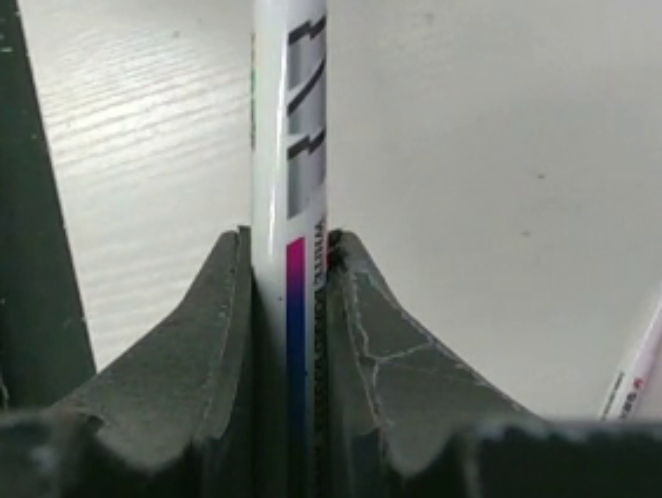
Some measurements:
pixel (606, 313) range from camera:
32 cm
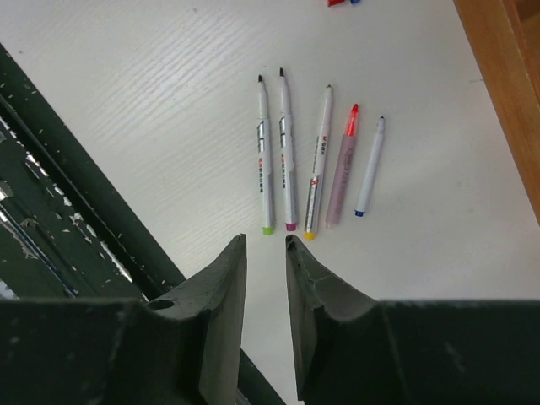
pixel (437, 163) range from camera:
27 cm
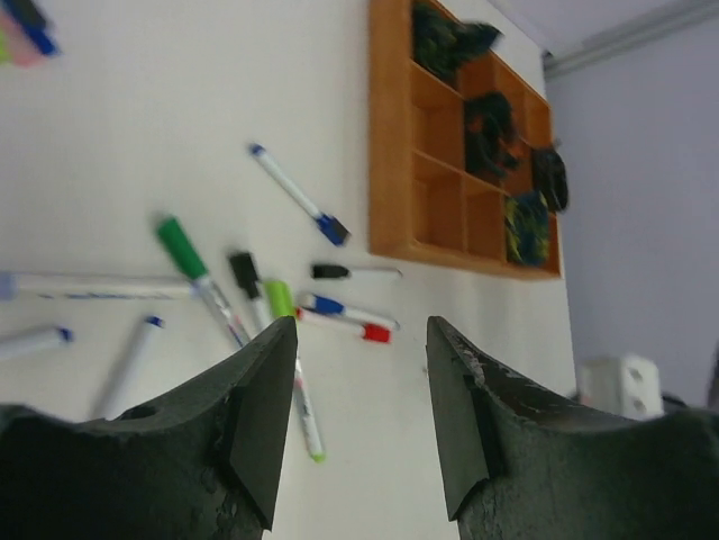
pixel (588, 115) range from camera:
78 cm
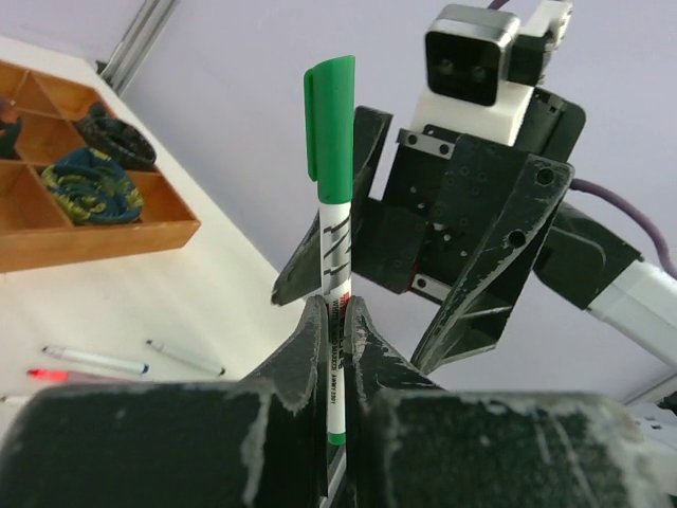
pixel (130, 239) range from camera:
44 cm
